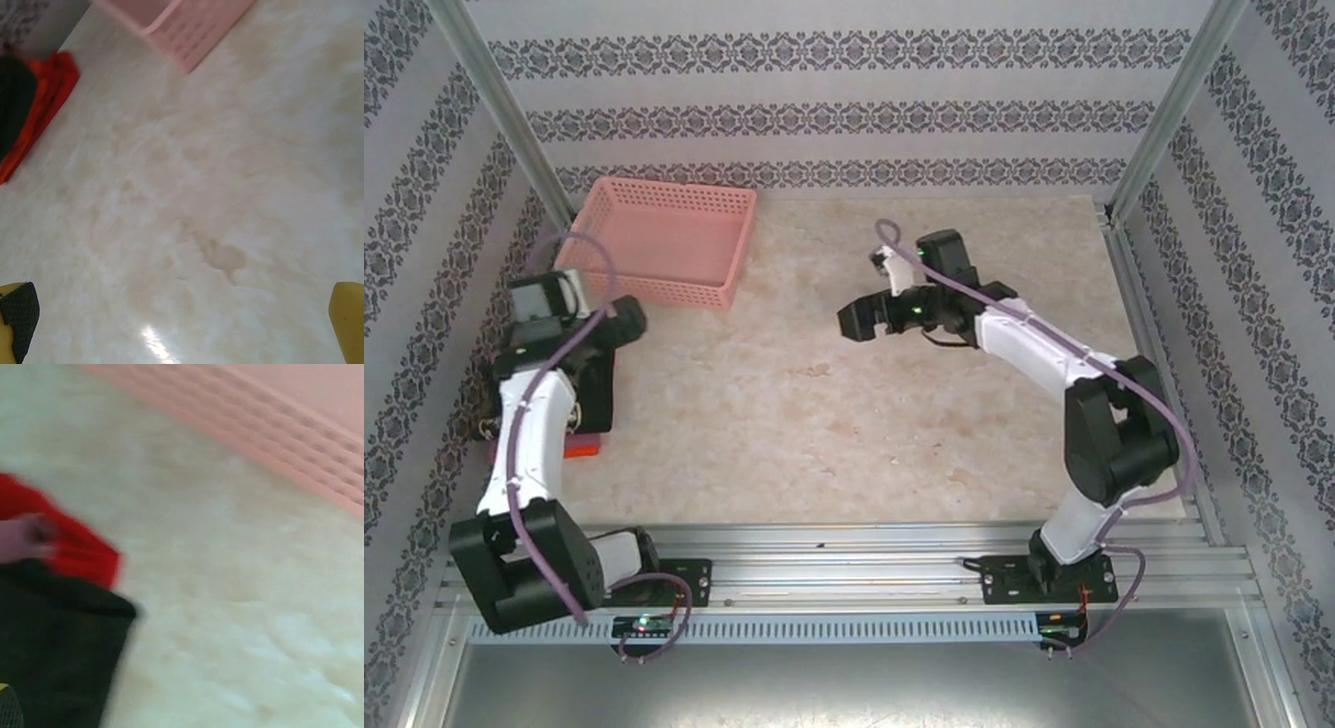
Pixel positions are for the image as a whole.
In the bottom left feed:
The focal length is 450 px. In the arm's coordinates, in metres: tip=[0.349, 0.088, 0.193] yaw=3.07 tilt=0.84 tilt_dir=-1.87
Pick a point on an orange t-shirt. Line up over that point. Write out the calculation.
Orange t-shirt: at (52, 516)
Where the gripper would land: (165, 713)
Offset right in the image: about -0.076 m
Offset up in the image: about 0.112 m
Image right, in the arm's axes = (cos(yaw), sin(yaw)) = (cos(3.07), sin(3.07)) = (-0.997, 0.072)
Image up, in the arm's axes = (-sin(yaw), cos(yaw)) = (-0.072, -0.997)
Move = offset right * image right + offset up * image up = -0.076 * (-0.997, 0.072) + 0.112 * (-0.072, -0.997) = (0.068, -0.117) m
New position = tip + move = (0.349, 0.088) + (0.068, -0.117) = (0.417, -0.029) m
Length of the move = sqrt(0.068^2 + (-0.117)^2) = 0.135 m
Lined up before moving (within 0.02 m)? 0.135 >= 0.02, so no
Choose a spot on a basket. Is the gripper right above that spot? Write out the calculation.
Basket: at (336, 442)
Where the gripper would land: (165, 713)
Offset right in the image: about 0.084 m
Offset up in the image: about 0.147 m
Image right, in the arm's axes = (cos(yaw), sin(yaw)) = (cos(3.07), sin(3.07)) = (-0.997, 0.072)
Image up, in the arm's axes = (-sin(yaw), cos(yaw)) = (-0.072, -0.997)
Move = offset right * image right + offset up * image up = 0.084 * (-0.997, 0.072) + 0.147 * (-0.072, -0.997) = (-0.094, -0.141) m
New position = tip + move = (0.349, 0.088) + (-0.094, -0.141) = (0.255, -0.053) m
Length of the move = sqrt((-0.094)^2 + (-0.141)^2) = 0.169 m
Lined up (within 0.02 m)? 0.169 >= 0.02, so no
